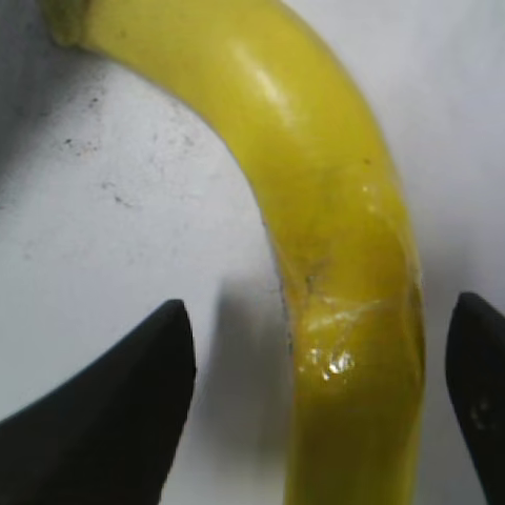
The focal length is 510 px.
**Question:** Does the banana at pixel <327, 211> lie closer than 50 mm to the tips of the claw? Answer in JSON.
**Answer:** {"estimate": true}

